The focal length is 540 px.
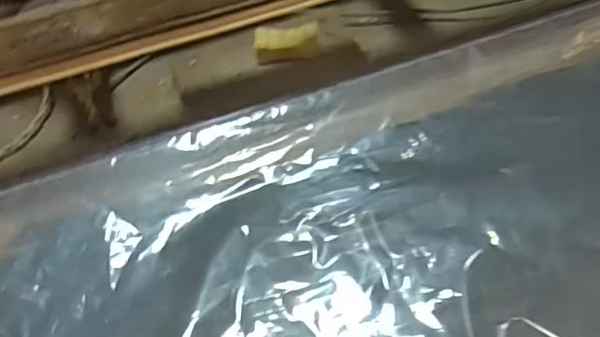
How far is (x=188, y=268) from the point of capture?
0.350 metres

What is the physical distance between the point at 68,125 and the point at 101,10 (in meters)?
0.160

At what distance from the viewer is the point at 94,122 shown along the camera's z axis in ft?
1.300

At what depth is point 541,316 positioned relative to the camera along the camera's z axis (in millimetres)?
306

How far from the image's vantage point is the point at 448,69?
0.409 m

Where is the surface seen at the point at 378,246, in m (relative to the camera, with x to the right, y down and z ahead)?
(0.050, 0.050, 0.345)

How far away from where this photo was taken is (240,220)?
1.204 ft

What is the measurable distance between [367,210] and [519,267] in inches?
3.91

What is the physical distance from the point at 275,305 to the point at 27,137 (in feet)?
0.831

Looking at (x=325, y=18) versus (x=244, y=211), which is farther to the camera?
(x=325, y=18)

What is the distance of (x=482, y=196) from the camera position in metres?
0.357

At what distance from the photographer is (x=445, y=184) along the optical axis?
1.198 feet

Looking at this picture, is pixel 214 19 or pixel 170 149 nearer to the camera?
pixel 214 19

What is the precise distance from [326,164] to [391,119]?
0.059m

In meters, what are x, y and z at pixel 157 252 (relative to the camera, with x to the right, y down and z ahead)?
(-0.094, 0.056, 0.357)

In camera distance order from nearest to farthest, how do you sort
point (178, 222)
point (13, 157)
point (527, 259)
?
point (527, 259) → point (178, 222) → point (13, 157)

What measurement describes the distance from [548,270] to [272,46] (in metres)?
0.252

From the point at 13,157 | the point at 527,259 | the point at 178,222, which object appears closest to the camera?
the point at 527,259

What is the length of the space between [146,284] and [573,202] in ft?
0.903

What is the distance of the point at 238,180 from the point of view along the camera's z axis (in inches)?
15.07

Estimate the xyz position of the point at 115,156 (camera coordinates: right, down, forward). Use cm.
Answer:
(-13.0, -0.8, 38.1)

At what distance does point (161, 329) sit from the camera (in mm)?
324

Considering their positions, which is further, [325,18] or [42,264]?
[325,18]
